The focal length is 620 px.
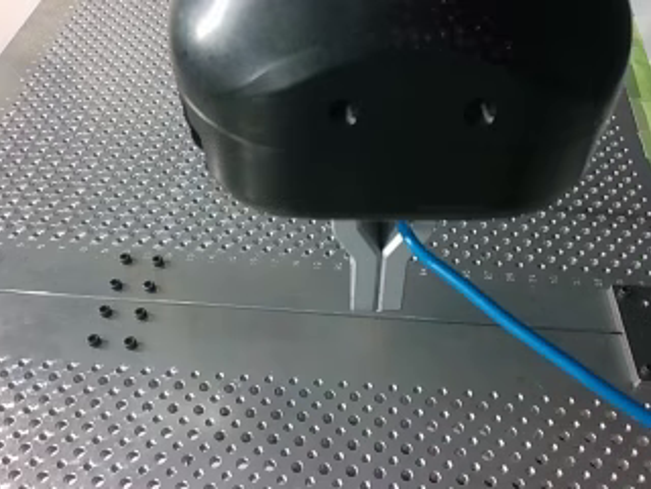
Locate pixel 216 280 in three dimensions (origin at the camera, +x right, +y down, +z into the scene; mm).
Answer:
(-99, 33, 563)

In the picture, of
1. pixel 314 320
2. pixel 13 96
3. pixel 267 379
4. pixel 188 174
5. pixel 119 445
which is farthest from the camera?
pixel 13 96

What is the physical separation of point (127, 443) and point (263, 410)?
0.339 ft

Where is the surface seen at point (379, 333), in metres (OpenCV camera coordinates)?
(0.046, 0.076, 0.527)

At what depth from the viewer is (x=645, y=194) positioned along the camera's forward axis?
64.9cm

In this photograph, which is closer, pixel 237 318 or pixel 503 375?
pixel 503 375

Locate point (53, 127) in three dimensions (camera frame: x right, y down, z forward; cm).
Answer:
(-30.6, -13.2, 70.8)

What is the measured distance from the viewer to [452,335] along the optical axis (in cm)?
52.7

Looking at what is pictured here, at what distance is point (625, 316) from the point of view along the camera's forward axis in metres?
0.537

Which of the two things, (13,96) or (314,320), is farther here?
(13,96)

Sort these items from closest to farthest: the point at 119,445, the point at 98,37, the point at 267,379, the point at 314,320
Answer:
the point at 119,445, the point at 267,379, the point at 314,320, the point at 98,37

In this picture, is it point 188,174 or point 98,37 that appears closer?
point 188,174

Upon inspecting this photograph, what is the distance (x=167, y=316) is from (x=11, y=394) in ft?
0.433

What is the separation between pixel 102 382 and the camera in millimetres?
496

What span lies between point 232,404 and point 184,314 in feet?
0.327

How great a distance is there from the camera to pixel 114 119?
0.721 meters

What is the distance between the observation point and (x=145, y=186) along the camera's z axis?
646 millimetres

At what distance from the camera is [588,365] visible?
50.1cm

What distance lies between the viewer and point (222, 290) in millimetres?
555

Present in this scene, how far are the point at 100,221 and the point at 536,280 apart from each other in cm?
42.1

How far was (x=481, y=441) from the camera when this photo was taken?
1.516 feet

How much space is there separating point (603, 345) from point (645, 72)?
17.86 inches

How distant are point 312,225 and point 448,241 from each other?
0.441ft
